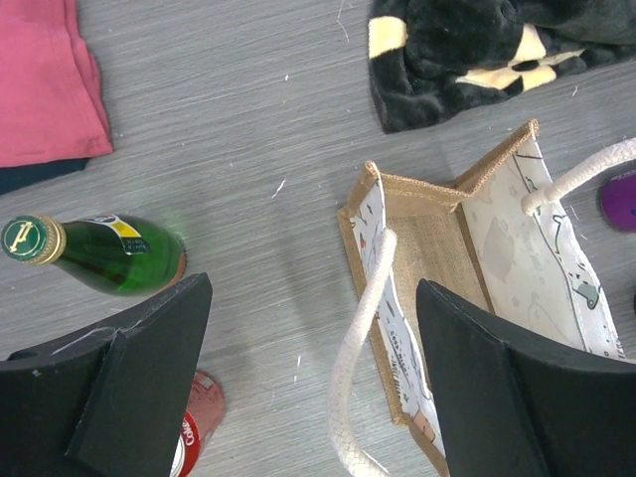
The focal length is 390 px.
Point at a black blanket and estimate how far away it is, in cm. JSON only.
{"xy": [447, 57], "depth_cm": 38.6}
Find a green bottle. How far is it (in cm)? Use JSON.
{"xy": [117, 253], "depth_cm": 26.6}
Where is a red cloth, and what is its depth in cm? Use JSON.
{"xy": [54, 119], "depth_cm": 36.8}
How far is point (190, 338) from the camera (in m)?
0.128
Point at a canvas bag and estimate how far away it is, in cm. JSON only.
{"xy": [458, 242], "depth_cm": 39.8}
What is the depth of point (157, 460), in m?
0.103
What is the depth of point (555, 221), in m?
0.255
